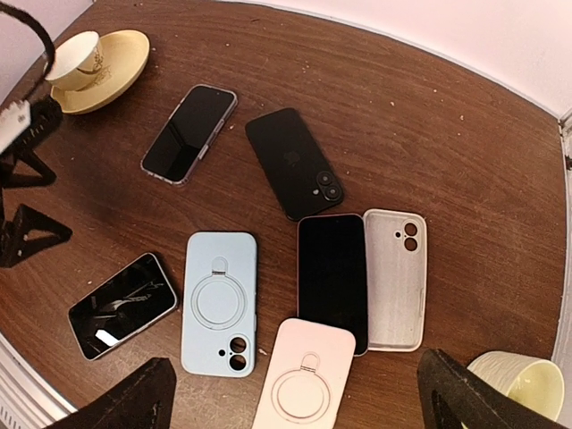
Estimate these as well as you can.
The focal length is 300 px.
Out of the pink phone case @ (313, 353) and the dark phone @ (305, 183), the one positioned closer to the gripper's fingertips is the pink phone case.
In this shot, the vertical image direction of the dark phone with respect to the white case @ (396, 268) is up.
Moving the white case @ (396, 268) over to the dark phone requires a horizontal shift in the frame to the left.
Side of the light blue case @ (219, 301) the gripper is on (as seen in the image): right
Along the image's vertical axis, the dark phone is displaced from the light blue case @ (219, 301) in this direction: up.
